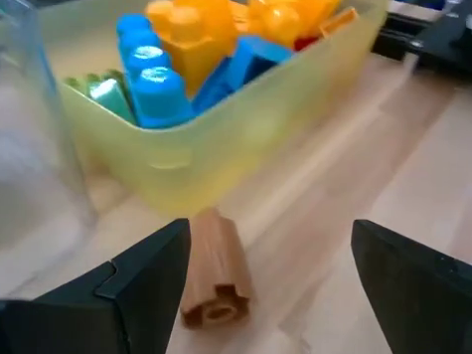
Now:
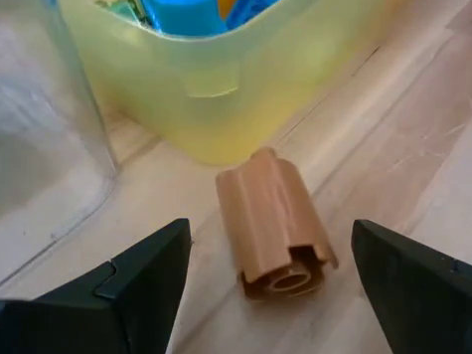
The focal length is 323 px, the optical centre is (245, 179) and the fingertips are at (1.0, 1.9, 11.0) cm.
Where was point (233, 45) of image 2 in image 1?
[188, 133]
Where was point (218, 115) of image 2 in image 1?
[175, 181]
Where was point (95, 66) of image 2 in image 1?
[83, 134]
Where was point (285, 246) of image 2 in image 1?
[214, 284]
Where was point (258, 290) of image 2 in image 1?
[194, 319]
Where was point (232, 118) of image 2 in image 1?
[187, 183]
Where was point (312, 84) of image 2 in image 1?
[260, 153]
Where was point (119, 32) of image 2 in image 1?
[103, 117]
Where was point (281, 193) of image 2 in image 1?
[218, 244]
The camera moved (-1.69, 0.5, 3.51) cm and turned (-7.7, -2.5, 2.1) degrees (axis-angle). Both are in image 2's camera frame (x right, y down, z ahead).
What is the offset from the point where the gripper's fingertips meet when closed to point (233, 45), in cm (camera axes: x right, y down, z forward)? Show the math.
Match in image 1: (188, 133)
Lens distortion: small
Corrected for the turn = (188, 133) rotated by (7.7, 2.5, -2.1) degrees = (199, 90)
Shift in y = 90 − 45 = 45 px
Pixels from centre = 90 − 179 = -89 px
Depth = (focal length × move down − pixels from centre × move ahead) ÷ shift = (323 × 0.5 − (-89) × 3.51) ÷ 45 = (161.5 − (-312.39)) ÷ 45 = 473.89 ÷ 45 = 10.5 cm
Right of the camera = (x − centre x) × depth ÷ focal length = (233 − 245) × 10.5 ÷ 323 = -0.4 cm
Down from the camera = (y − centre y) × depth ÷ focal length = (45 − 179) × 10.5 ÷ 323 = -4.4 cm
Offset = (right, down, depth) − fingertips = (-0.4, -4.4, 10.5) − (1.0, 1.9, 11.0) = (-1.4, -6.3, -0.5) cm
Between the fingers? no
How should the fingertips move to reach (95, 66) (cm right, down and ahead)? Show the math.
Match in image 1: (83, 134)
Lens distortion: small
Corrected for the turn = (83, 134) rotated by (7.7, 2.5, -2.1) degrees = (94, 96)
Shift in y = 96 − 66 = 30 px
Pixels from centre = 96 − 179 = -83 px
Depth = (focal length × move down − pixels from centre × move ahead) ÷ shift = (323 × 0.5 − (-83) × 3.51) ÷ 30 = (161.5 − (-291.33)) ÷ 30 = 452.83 ÷ 30 = 15.1 cm
Right of the camera = (x − centre x) × depth ÷ focal length = (95 − 245) × 15.1 ÷ 323 = -7.0 cm
Down from the camera = (y − centre y) × depth ÷ focal length = (66 − 179) × 15.1 ÷ 323 = -5.3 cm
Offset = (right, down, depth) − fingertips = (-7.0, -5.3, 15.1) − (1.0, 1.9, 11.0) = (-8.0, -7.2, 4.1) cm
Between the fingers? no
